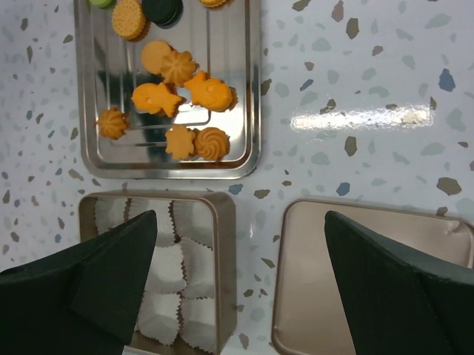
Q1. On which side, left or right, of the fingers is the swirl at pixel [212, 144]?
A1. Left.

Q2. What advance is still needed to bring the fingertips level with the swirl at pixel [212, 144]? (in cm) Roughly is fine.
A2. 17cm.

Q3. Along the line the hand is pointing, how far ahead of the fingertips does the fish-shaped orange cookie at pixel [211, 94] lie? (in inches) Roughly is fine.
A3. 8in.

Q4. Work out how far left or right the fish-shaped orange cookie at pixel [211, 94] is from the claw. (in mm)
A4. Left 34mm.

